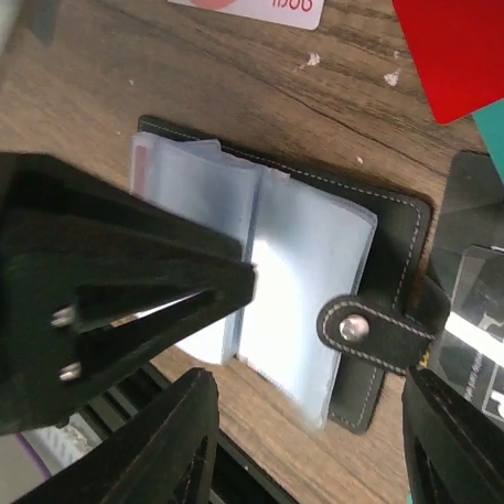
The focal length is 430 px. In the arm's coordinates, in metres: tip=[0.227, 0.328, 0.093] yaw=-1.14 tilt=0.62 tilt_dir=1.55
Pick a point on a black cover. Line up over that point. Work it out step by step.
Black cover: pixel (405, 216)
Spot straight below the gripper: (408, 313)
Gap right in the image ≈ -0.008 m
Gap up in the image ≈ 0.031 m
Image right, in the arm's axes = (cos(yaw), sin(yaw)) = (cos(-1.14), sin(-1.14)) = (0.418, -0.909)
Image up, in the arm's axes = (-sin(yaw), cos(yaw)) = (0.909, 0.418)
Move = gap right · image right + gap up · image up = -0.008 · (0.418, -0.909) + 0.031 · (0.909, 0.418) = (0.025, 0.020) m
New position = tip + move = (0.227, 0.328) + (0.025, 0.020) = (0.252, 0.348) m
Length of the move = √(0.025² + 0.020²) = 0.032 m
Lined up before moving (within 0.02 m)? 0.032 ≥ 0.02, so no
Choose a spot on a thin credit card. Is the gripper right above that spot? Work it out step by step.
Thin credit card: pixel (488, 35)
Spot straight below the gripper: (408, 313)
Gap right in the image ≈ 0.016 m
Gap up in the image ≈ 0.088 m
Image right, in the arm's axes = (cos(yaw), sin(yaw)) = (cos(-1.14), sin(-1.14)) = (0.418, -0.909)
Image up, in the arm's axes = (-sin(yaw), cos(yaw)) = (0.909, 0.418)
Move = gap right · image right + gap up · image up = 0.016 · (0.418, -0.909) + 0.088 · (0.909, 0.418) = (0.087, 0.022) m
New position = tip + move = (0.227, 0.328) + (0.087, 0.022) = (0.314, 0.350) m
Length of the move = √(0.087² + 0.022²) = 0.090 m
Lined up (within 0.02 m)? 0.090 ≥ 0.02, so no
